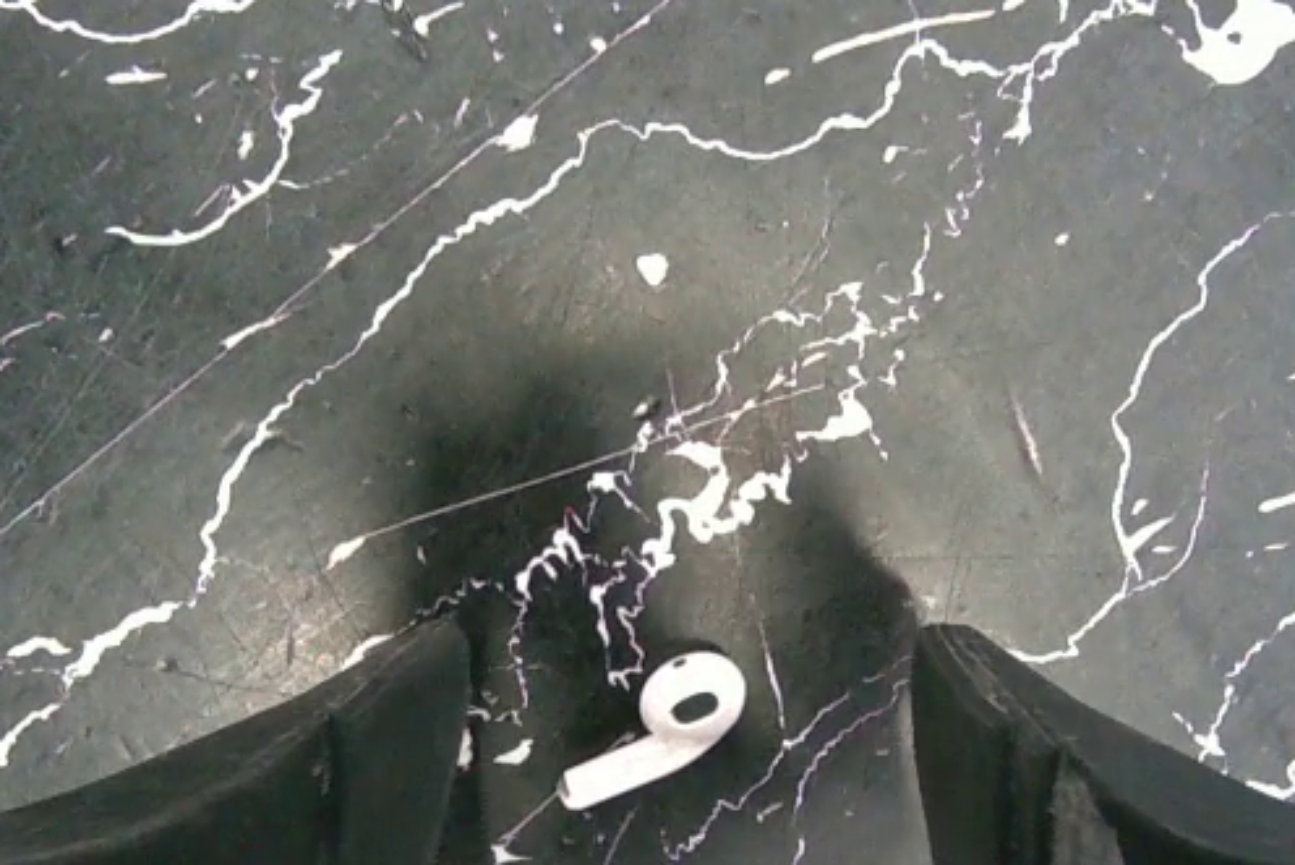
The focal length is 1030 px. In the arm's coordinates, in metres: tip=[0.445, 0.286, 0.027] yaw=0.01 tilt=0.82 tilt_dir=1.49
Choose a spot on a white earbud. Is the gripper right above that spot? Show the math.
White earbud: pixel (693, 699)
Spot straight below the gripper: (683, 630)
Error right in the image ≈ 0.002 m
Error up in the image ≈ -0.009 m
Image right, in the arm's axes = (cos(yaw), sin(yaw)) = (cos(0.01), sin(0.01)) = (1.000, 0.010)
Image up, in the arm's axes = (-sin(yaw), cos(yaw)) = (-0.010, 1.000)
Move = error right · image right + error up · image up = 0.002 · (1.000, 0.010) + (-0.009) · (-0.010, 1.000) = (0.002, -0.009) m
Goal = tip + move = (0.445, 0.286) + (0.002, -0.009) = (0.447, 0.277) m
Distance to move = √(0.002² + (-0.009)²) = 0.009 m
Lined up (within 0.02 m)? 0.009 < 0.02, so yes
